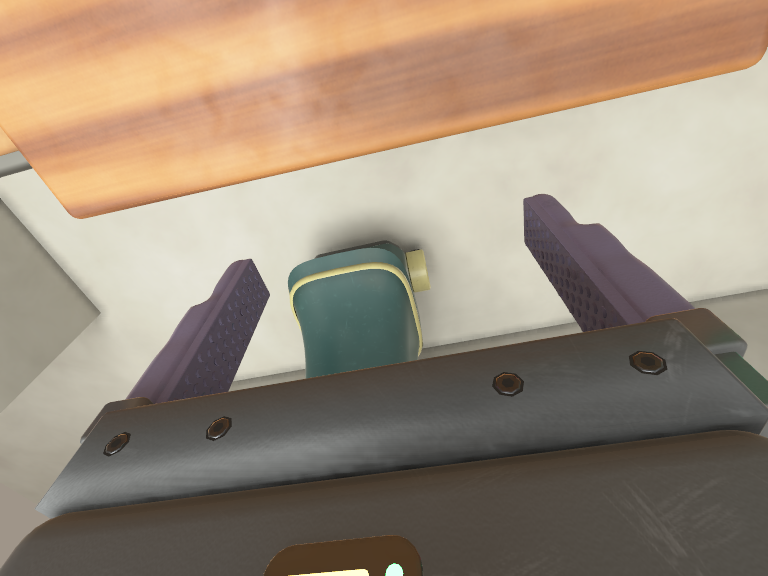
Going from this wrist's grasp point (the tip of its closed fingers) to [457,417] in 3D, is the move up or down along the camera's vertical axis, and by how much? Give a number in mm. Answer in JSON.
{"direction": "down", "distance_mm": 35}

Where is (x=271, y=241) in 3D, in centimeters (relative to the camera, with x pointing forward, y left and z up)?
(123.6, 38.0, 15.7)

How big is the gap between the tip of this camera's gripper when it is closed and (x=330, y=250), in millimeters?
1125

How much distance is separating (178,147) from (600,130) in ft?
3.73

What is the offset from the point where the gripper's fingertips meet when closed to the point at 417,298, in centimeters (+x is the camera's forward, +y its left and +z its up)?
(122.3, -12.5, -5.5)

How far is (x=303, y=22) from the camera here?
213 mm

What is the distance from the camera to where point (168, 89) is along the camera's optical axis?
9.49 inches

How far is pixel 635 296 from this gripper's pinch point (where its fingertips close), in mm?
91

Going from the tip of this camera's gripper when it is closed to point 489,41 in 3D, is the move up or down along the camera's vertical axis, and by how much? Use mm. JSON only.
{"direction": "up", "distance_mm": 126}

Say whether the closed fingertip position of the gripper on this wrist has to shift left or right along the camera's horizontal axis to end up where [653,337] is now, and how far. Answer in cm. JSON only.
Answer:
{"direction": "right", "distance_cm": 4.2}

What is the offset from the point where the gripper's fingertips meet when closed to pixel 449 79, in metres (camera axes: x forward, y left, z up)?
(0.072, -0.039, 0.112)

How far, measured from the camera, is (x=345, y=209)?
1171 millimetres

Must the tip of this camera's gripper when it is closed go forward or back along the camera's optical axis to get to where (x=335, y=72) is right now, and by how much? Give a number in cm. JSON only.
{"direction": "forward", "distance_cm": 7.5}

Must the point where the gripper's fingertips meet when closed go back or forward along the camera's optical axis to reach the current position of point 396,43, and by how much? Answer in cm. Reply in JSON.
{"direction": "forward", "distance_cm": 6.4}

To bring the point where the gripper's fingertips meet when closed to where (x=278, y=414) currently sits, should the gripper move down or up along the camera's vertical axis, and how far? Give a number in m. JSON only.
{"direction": "down", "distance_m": 0.038}

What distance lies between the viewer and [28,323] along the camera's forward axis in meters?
1.16

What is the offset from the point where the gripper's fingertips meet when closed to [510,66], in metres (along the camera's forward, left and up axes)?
(0.065, -0.074, 0.116)

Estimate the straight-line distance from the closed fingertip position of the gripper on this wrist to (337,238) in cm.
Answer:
110.0

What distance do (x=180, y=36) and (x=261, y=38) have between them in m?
0.05

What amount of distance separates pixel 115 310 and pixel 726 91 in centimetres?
208.6
